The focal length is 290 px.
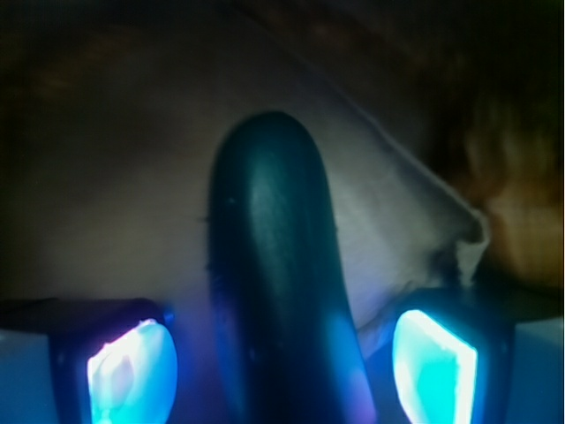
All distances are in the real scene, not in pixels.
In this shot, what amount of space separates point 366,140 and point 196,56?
50 mm

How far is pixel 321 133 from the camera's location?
75 mm

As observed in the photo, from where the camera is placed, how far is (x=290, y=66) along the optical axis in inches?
2.98

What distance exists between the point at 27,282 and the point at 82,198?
2.6 cm

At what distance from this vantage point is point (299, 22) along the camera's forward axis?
7.4 cm

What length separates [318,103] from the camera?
76 mm

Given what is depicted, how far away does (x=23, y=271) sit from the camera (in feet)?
0.227

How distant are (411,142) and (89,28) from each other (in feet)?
0.296

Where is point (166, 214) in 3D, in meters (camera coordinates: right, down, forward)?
(-0.025, -0.001, 0.071)

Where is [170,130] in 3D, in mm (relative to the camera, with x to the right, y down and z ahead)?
(-25, -22, 73)

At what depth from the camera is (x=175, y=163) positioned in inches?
2.86

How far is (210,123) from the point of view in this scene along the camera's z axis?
0.242 feet

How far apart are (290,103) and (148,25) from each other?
43 mm

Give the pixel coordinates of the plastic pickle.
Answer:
(278, 291)

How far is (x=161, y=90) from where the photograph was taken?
7.4cm
